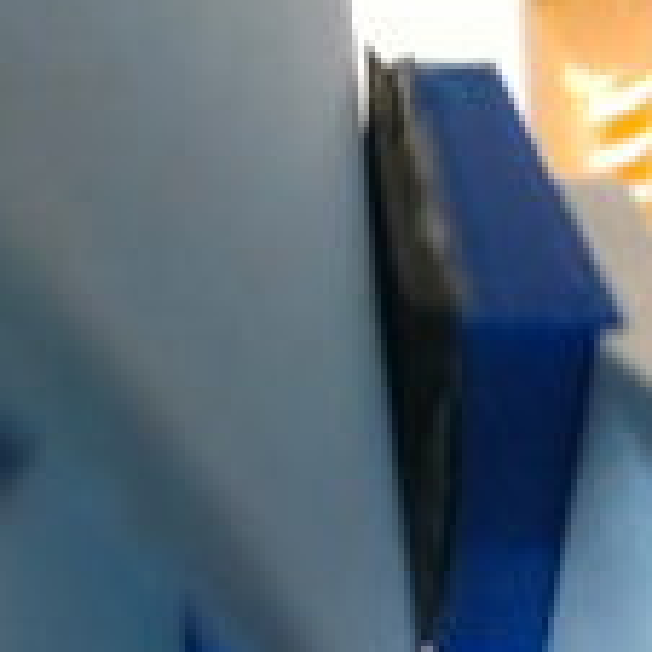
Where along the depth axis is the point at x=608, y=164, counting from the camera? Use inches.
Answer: The point at x=608, y=164 sits 9.6 in from the camera.
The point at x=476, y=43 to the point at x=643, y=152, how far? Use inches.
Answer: A string stretched from the point at x=476, y=43 to the point at x=643, y=152 would measure 2.5 in.
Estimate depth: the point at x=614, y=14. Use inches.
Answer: The point at x=614, y=14 sits 8.9 in from the camera.
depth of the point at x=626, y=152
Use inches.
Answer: The distance between the lens and the point at x=626, y=152 is 9.5 in.
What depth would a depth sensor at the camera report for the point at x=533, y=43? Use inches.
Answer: Measured from the camera, the point at x=533, y=43 is 9.5 in away.
